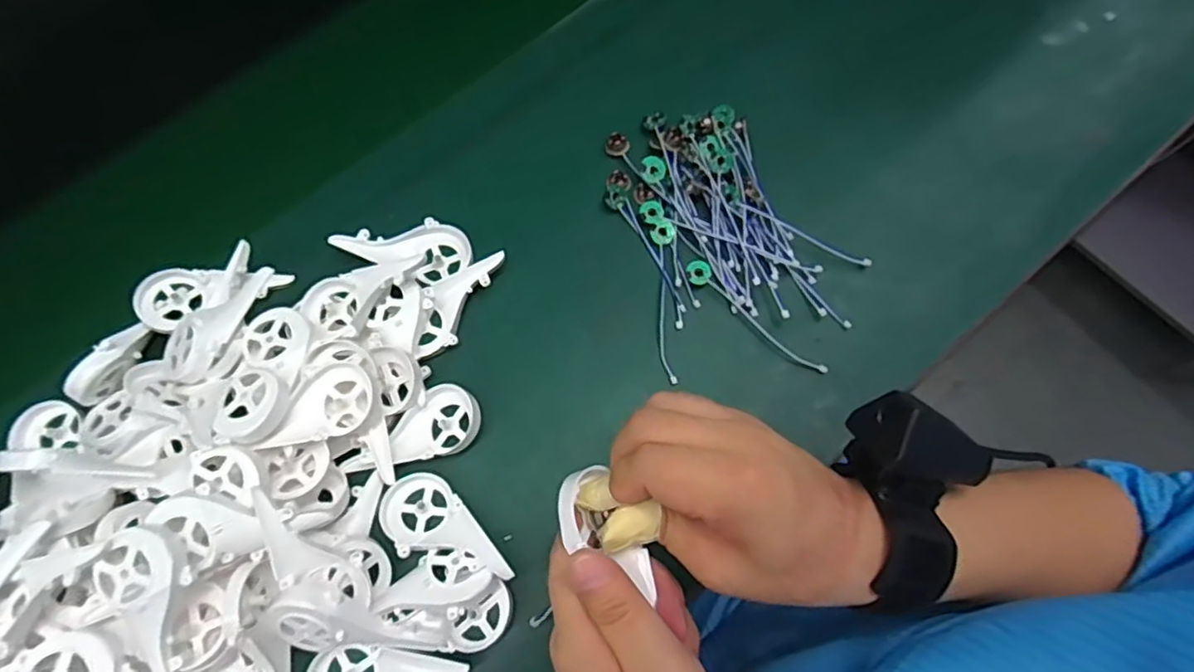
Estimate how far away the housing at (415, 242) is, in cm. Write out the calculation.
Edge pixels: (327, 239), (472, 259)
Physical span ≈ 10.3 cm
Span in the image = √((472 − 327)² + (259 − 239)²) = 146 px
Focal length ≈ 630 px
Distance = focal length × physical span / span in the image = 630 × 10.3 / 146 = 44.4 cm
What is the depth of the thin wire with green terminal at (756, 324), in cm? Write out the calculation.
Edge pixels: (692, 262), (821, 374)
Physical span ≈ 11.7 cm
Span in the image = √((821 − 692)² + (374 − 262)²) = 171 px
Distance = focal length × physical span / span in the image = 630 × 11.7 / 171 = 43.1 cm
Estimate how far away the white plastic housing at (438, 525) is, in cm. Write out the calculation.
Edge pixels: (425, 472), (505, 580)
Physical span ≈ 8.2 cm
Span in the image = √((505 − 425)² + (580 − 472)²) = 134 px
Distance = focal length × physical span / span in the image = 630 × 8.2 / 134 = 38.6 cm
